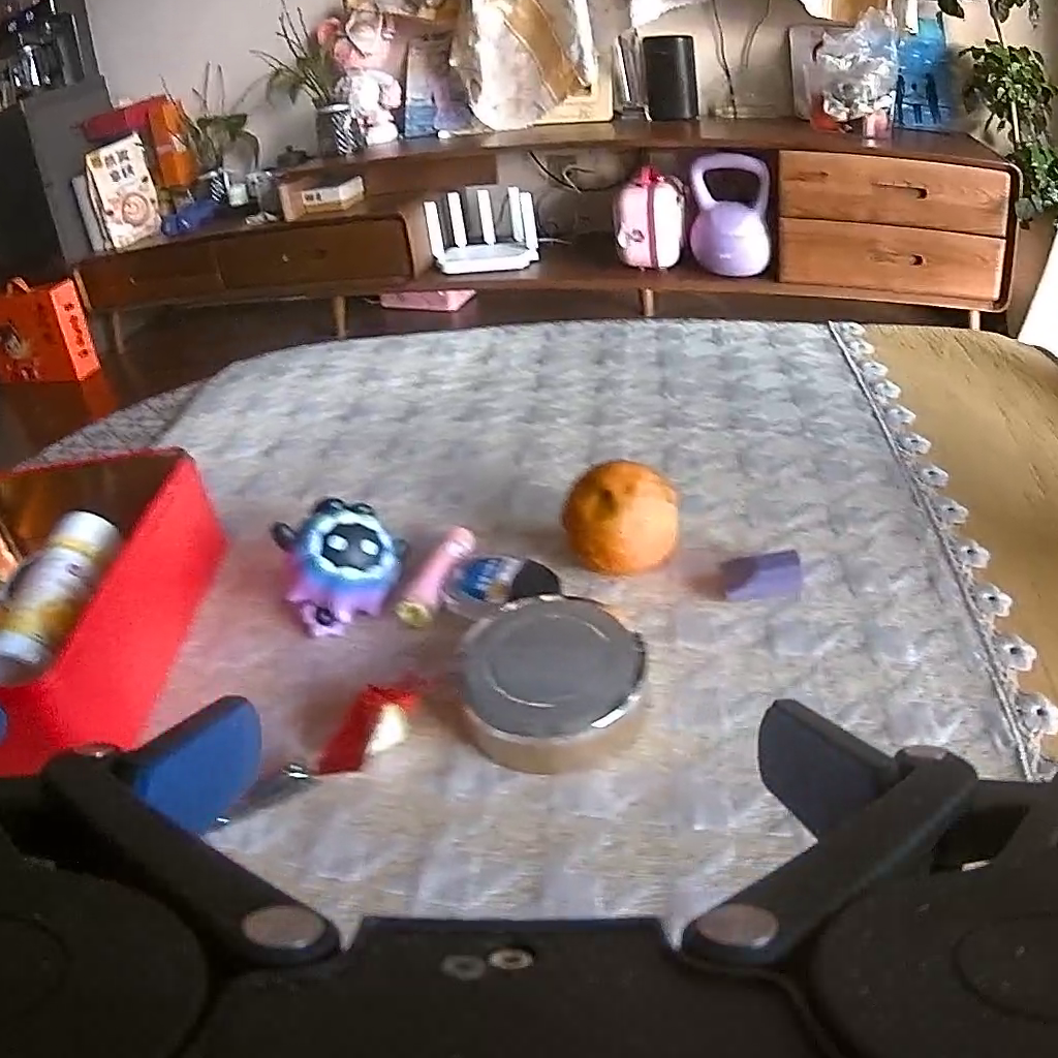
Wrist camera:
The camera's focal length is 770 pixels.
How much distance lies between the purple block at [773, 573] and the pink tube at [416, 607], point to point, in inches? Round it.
6in.
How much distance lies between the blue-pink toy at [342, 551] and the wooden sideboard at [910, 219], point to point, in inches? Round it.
58in.
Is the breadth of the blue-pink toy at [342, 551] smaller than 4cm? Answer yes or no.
No.
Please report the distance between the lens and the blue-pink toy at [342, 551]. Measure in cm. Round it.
33cm.
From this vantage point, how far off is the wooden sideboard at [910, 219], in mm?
1325mm.
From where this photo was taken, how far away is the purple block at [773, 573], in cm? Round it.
33cm.
